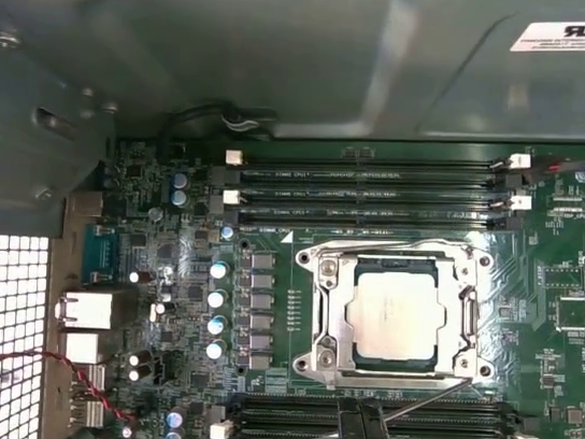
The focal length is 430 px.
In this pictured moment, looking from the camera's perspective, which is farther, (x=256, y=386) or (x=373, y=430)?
(x=256, y=386)

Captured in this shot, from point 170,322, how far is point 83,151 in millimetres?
100

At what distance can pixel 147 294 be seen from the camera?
9.09 inches

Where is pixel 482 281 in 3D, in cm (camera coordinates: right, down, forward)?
(9.8, 3.2, 21.8)

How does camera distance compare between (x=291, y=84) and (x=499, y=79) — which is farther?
(x=291, y=84)

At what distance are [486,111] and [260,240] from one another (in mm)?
125

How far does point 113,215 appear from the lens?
0.223m

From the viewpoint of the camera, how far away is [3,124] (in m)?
0.134

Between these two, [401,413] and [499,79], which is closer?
[499,79]

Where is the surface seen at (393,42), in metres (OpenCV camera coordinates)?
(0.031, -0.054, 0.130)

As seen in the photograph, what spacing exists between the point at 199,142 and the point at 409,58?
0.433 ft

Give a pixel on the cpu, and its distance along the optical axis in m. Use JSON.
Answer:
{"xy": [391, 322], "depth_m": 0.213}

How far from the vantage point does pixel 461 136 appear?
21.8 cm

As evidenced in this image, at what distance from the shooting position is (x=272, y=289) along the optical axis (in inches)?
8.87

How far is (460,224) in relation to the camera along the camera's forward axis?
0.721 feet

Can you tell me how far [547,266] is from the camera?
217 mm

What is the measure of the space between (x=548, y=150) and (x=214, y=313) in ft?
0.645

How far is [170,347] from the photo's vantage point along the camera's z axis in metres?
0.228
